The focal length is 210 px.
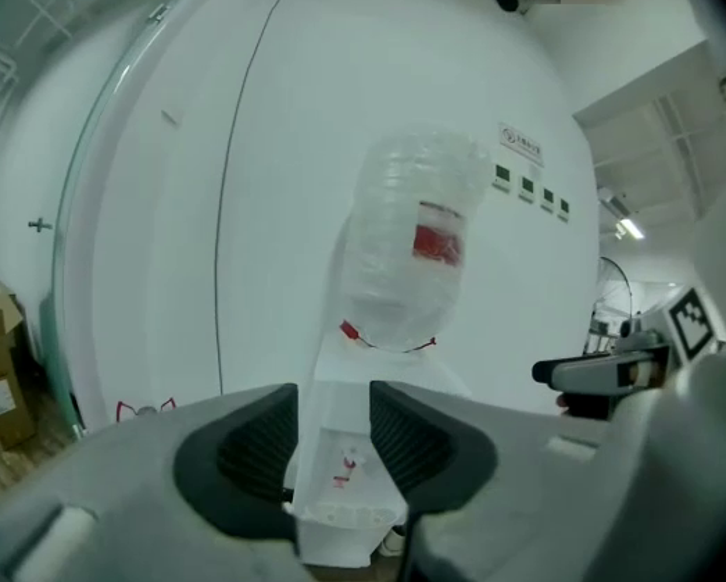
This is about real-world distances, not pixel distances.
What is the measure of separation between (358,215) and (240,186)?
38.9 centimetres

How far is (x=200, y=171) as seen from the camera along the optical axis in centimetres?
46.6

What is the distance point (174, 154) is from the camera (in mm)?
437

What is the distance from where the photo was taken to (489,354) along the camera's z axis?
0.695 meters

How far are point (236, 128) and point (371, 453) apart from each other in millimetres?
937

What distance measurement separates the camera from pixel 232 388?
1.808 ft

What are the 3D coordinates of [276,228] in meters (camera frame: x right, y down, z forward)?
(-0.236, -0.174, 0.533)

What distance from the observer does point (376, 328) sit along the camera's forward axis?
0.406 meters

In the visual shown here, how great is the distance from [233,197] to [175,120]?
0.395 metres

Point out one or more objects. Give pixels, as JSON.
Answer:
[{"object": "dispenser", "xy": [346, 489]}]

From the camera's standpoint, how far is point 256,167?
0.500 meters

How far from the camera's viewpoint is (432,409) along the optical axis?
0.077 metres

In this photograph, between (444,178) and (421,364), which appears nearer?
(444,178)

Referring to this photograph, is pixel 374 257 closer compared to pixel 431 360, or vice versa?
pixel 374 257

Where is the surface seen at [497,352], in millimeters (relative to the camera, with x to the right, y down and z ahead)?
(493, 223, 701)

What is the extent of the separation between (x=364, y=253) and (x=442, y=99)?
0.719 metres

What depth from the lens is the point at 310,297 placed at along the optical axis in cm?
56.9

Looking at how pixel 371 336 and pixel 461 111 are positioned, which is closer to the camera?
pixel 371 336
